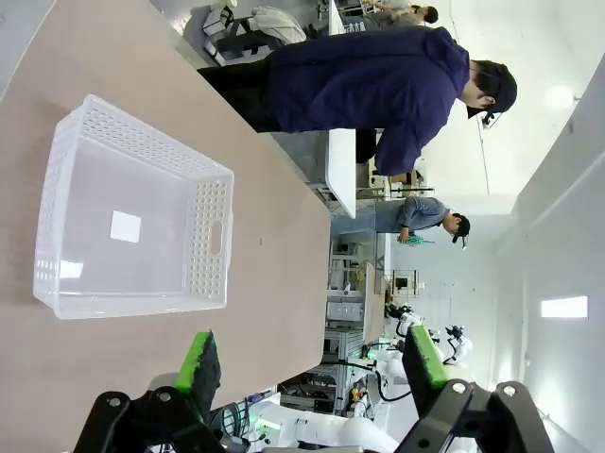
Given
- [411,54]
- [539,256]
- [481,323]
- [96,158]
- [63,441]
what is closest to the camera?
[63,441]

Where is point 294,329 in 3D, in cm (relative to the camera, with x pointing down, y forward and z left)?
(36.8, 128.1, 0.3)

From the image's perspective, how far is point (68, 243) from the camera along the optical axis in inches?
14.03

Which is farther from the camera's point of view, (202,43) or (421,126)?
(202,43)

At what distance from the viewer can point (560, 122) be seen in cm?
317.0

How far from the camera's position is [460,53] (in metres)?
0.88

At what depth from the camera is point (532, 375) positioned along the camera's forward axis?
3.17m

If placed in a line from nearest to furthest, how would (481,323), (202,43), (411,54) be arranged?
(411,54), (202,43), (481,323)

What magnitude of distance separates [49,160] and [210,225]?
29.8 centimetres

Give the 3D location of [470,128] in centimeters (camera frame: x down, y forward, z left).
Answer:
(-131.3, 376.2, -218.4)

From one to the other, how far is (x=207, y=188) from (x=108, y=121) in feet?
0.82

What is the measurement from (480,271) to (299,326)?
13.817 feet

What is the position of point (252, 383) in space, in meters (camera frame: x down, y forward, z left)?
(0.409, 0.871, 0.115)

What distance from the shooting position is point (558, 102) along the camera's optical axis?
10.129 ft

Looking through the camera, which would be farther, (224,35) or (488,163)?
(488,163)

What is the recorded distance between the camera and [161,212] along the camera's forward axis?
545 mm

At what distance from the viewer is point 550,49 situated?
2.84 m

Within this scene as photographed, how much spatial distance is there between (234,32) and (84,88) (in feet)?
7.04

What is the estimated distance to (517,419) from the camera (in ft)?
0.21

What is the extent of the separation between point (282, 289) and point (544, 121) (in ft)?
13.46

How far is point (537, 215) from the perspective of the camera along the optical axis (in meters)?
3.55

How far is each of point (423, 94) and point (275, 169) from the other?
537 mm

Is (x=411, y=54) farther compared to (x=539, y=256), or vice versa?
(x=539, y=256)
